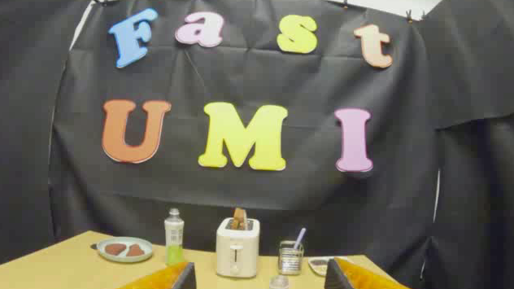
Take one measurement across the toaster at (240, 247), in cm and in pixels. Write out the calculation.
Real size: about 12.3 cm
Edge pixels: (215, 247), (259, 247)
Size in the image = 259 - 215 = 44 px
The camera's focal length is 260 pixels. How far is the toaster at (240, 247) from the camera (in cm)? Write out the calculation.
Distance from the camera = focal length * real size / size in the image = 260 * 12.3 / 44 = 72.7 cm
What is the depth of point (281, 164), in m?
1.019
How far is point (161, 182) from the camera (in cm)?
98.3
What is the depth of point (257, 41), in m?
1.084
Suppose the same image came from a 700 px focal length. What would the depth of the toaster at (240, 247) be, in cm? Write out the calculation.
Distance from the camera = focal length * real size / size in the image = 700 * 12.3 / 44 = 195.7 cm
